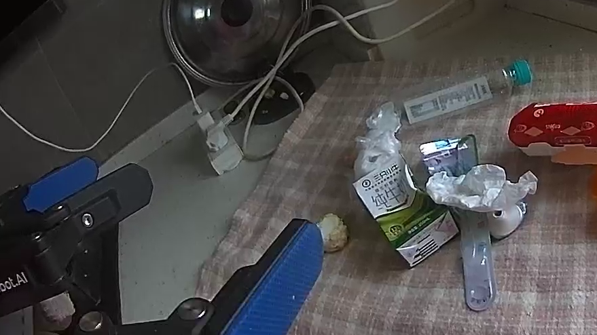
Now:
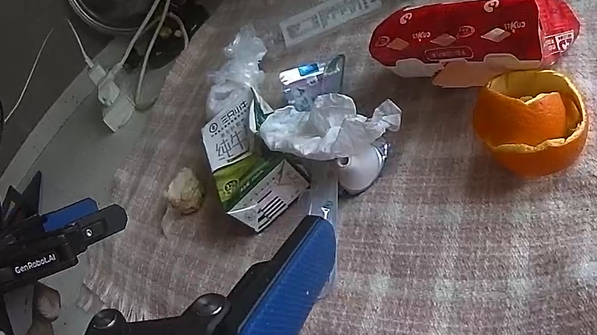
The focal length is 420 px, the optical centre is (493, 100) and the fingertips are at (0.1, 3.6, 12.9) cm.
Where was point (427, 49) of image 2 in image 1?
[556, 137]
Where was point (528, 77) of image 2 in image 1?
out of view
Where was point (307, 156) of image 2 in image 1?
[471, 209]
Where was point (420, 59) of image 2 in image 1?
[549, 143]
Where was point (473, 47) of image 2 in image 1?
[592, 137]
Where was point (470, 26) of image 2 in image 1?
[590, 122]
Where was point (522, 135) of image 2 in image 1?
out of view
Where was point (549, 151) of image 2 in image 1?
out of view
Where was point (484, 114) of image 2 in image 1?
out of view
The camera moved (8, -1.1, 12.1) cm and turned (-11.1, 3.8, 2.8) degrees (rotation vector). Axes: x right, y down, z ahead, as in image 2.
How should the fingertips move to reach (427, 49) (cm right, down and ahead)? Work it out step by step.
In image 1: (556, 137)
Lens distortion: small
Corrected for the turn = (556, 137) rotated by (11.1, -3.8, -2.8) degrees = (528, 53)
Parallax in x = 528 - 427 = 101 px
Pixels from centre = 528 - 493 = 35 px
Depth = (focal length * move right - pixels from centre * move ahead) / parallax = (420 * 8 - 35 * 12.1) / 101 = (3360 - 423.5) / 101 = 2936.5 / 101 = 29.1 cm
Right of the camera = (x - centre x) * depth / focal length = (427 - 493) * 29.1 / 420 = -4.6 cm
Down from the camera = (y - centre y) * depth / focal length = (49 - 100) * 29.1 / 420 = -3.5 cm
From the fingertips = (right, down, depth) - fingertips = (-4.6, -3.5, 29.1) - (0.1, 3.6, 12.9) = (-4.7, -7.1, 16.2) cm
Is that point where the fingertips would close? no
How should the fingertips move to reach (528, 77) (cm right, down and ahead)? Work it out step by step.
In image 1: out of view, so can't triangulate
Depth by eye ~ 27.3 cm
Right of the camera = (x - centre x) * depth / focal length = (528 - 493) * 27.3 / 420 = 2.3 cm
Down from the camera = (y - centre y) * depth / focal length = (77 - 100) * 27.3 / 420 = -1.5 cm
From the fingertips = (right, down, depth) - fingertips = (2.3, -1.5, 27.3) - (0.1, 3.6, 12.9) = (2.2, -5.1, 14.4) cm
Is that point where the fingertips would close? no
